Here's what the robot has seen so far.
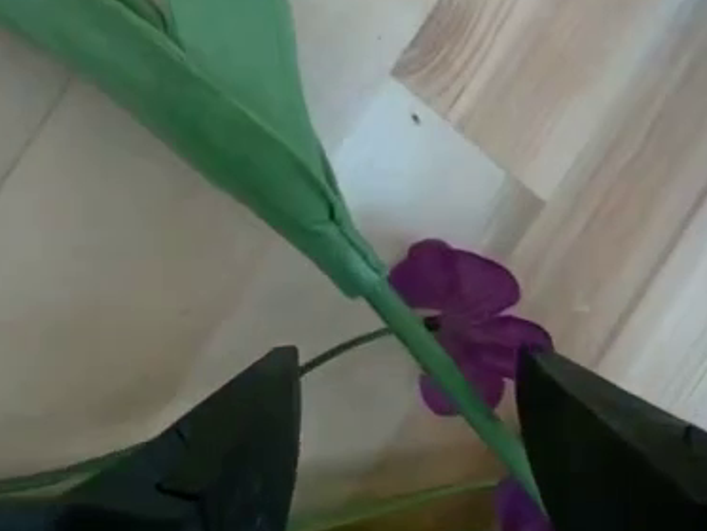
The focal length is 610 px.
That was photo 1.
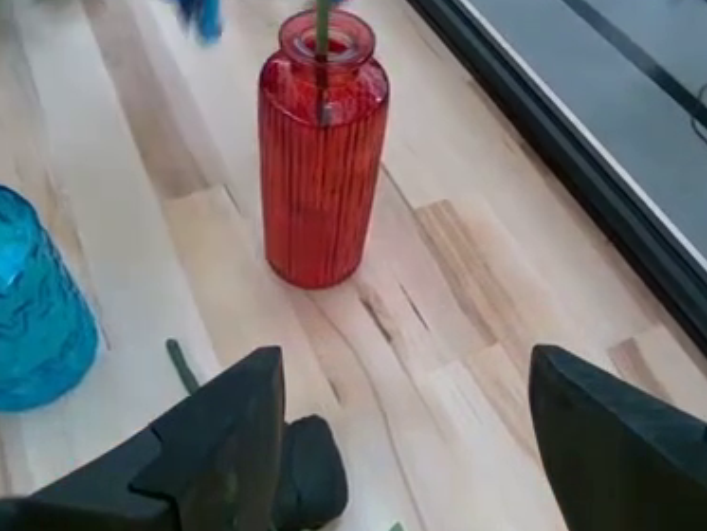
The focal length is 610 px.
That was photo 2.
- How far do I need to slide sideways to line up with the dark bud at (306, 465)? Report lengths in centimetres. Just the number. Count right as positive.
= -2.9
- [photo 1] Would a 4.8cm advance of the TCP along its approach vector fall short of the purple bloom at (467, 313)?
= no
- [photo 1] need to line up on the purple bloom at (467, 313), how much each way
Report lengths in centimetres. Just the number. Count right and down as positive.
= [1.3, -0.2]
